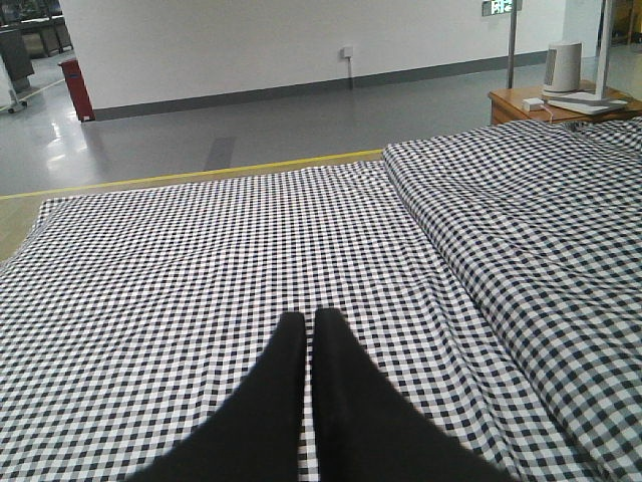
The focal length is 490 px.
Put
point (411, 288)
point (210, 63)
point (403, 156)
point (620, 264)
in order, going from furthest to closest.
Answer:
point (210, 63)
point (403, 156)
point (411, 288)
point (620, 264)

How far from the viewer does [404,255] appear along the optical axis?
0.99m

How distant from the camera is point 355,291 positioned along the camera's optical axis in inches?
35.40

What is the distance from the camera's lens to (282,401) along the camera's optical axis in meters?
0.08

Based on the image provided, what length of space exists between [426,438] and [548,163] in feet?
3.85

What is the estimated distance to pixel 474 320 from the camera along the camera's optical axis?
786 mm

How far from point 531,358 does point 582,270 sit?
194 millimetres

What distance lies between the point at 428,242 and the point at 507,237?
180mm

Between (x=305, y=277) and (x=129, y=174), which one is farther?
(x=129, y=174)

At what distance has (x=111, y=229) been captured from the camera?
4.172 feet

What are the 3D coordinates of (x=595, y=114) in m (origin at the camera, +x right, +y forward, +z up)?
(0.922, 1.616, 0.343)

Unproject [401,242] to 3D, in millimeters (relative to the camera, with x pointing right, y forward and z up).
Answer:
(193, 1033, -44)

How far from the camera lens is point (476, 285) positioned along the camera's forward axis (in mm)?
807

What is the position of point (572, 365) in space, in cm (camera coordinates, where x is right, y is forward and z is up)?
(31.2, 59.7, -17.0)

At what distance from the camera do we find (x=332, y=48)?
14.513 feet

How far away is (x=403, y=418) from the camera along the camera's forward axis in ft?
0.24

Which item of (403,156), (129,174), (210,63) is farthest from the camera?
(210,63)

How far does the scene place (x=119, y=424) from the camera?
0.69 metres

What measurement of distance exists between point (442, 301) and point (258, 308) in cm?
31.9

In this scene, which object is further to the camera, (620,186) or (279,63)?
(279,63)

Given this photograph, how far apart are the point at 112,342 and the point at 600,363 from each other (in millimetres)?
720

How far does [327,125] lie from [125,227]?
8.347 ft

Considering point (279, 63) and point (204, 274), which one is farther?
point (279, 63)
